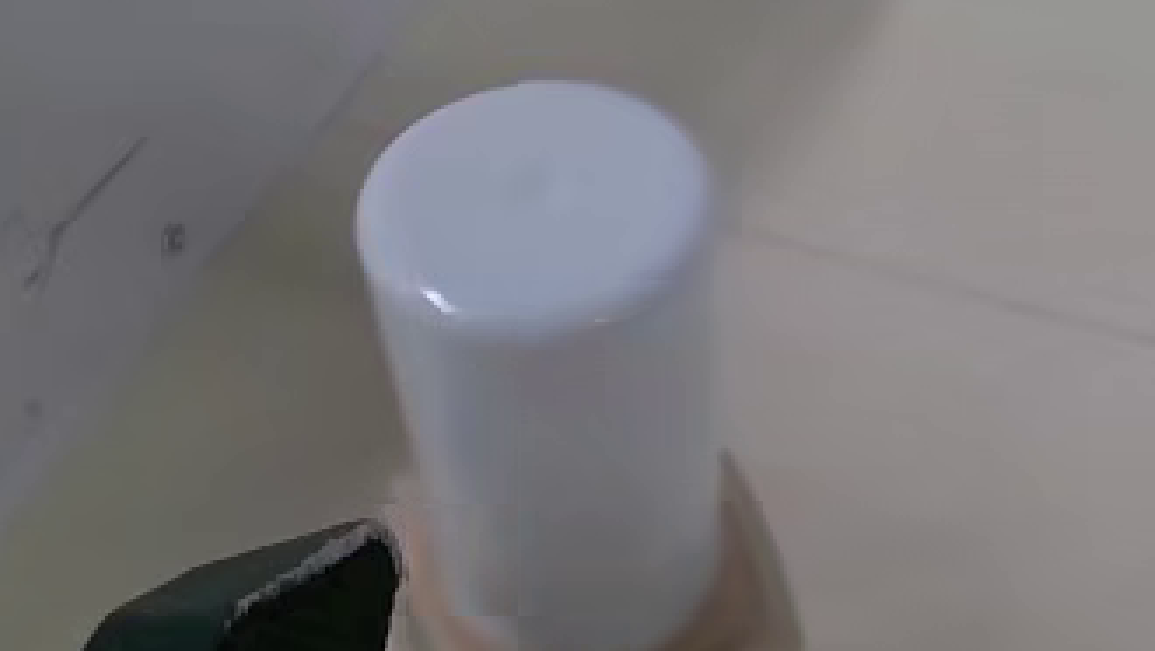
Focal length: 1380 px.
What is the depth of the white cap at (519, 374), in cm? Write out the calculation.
Actual size ≈ 2.0 cm
Edge pixels: (397, 378), (708, 370)
Apparent size = √((708 - 397)² + (378 - 370)²) = 311 px
Depth = focal length · actual size / apparent size = 1380 · 2.0 / 311 = 8.9 cm
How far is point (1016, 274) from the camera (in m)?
0.22
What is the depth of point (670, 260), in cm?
8.5
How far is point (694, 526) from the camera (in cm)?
10.5
